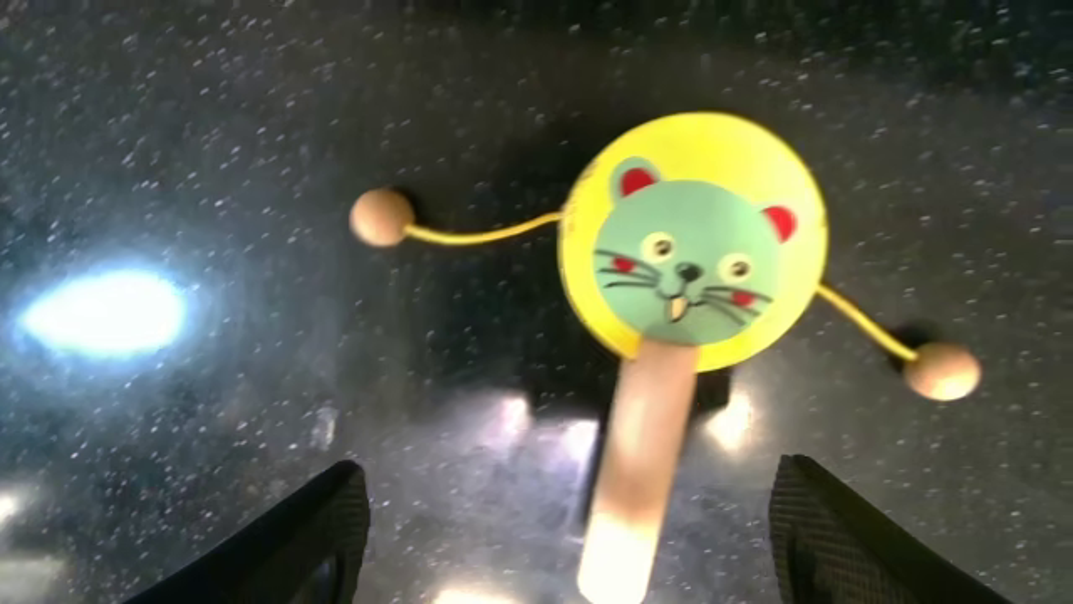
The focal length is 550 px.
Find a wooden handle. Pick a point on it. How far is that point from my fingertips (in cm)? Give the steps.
Where the fingertips would meet: pixel (535, 476), depth ≈ 9.9 cm
Wooden handle: pixel (646, 489), depth ≈ 11.0 cm
Forward = object depth - fingertip depth = 11.0 - 9.9 = 1.1 cm
Right of the fingertips ≈ 2.2 cm
Down from the fingertips ≈ 0.6 cm
Total distance = √(forward² + right² + down²) = √(1.1² + 2.2² + 0.6²) = 2.5 cm
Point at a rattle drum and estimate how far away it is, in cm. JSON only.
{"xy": [691, 252], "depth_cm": 10.1}
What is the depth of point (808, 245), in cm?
10.0
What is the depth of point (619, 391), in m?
0.110
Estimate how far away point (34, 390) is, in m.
0.135
